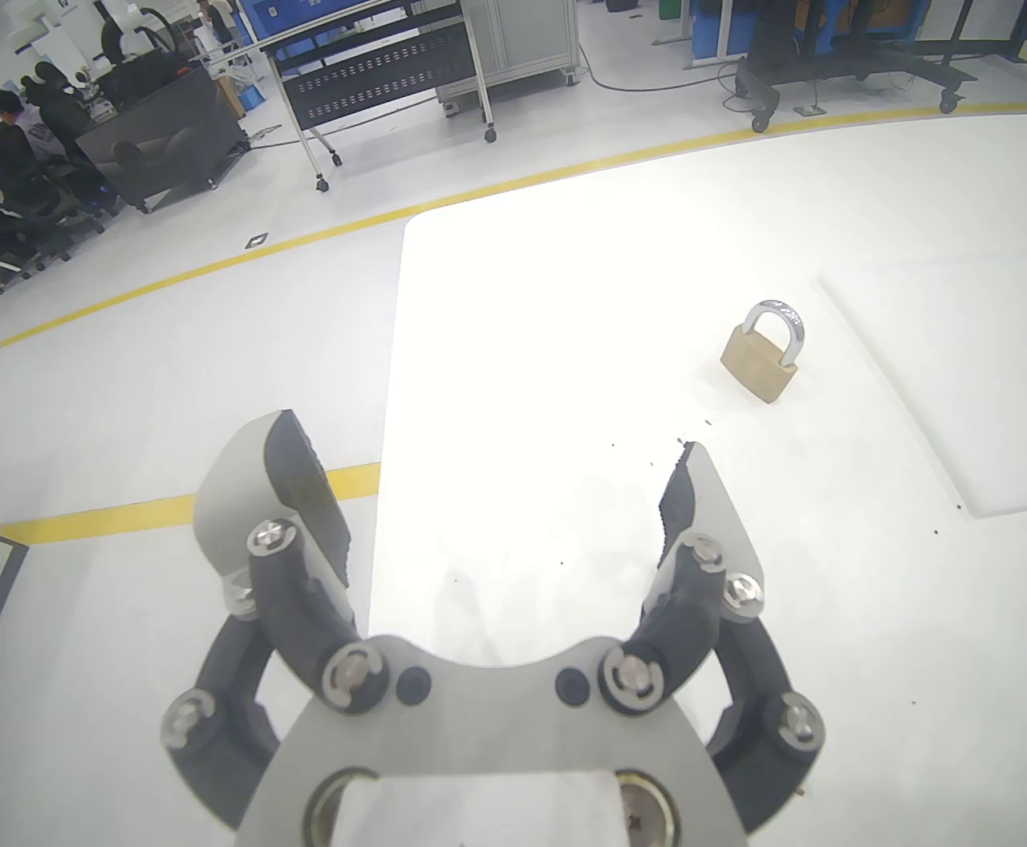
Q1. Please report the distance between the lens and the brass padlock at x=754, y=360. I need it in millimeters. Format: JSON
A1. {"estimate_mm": 239}

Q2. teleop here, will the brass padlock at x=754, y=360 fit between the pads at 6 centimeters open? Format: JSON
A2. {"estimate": true}

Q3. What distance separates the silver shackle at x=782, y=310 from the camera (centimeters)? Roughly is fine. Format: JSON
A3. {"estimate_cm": 21}

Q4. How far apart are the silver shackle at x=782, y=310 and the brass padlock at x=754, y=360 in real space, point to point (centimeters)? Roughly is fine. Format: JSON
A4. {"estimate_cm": 4}

